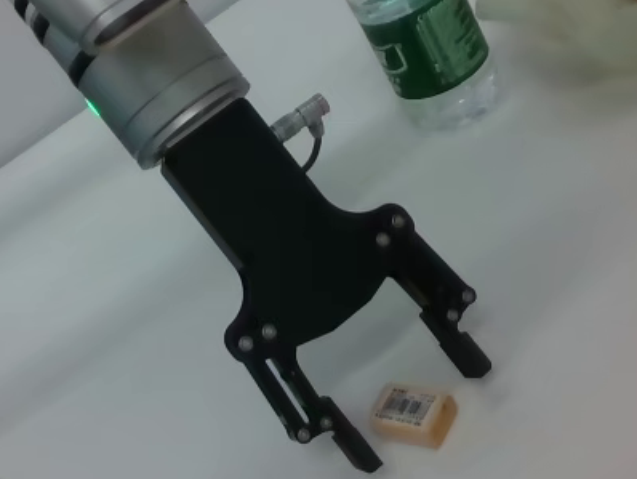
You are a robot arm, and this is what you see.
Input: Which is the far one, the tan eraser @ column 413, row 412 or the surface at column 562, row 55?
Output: surface at column 562, row 55
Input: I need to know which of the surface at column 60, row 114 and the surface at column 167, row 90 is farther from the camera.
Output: surface at column 60, row 114
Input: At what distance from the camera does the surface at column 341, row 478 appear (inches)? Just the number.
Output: 16.5
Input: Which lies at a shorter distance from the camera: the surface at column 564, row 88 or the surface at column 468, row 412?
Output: surface at column 468, row 412
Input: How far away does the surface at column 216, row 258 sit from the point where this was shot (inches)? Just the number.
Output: 23.6
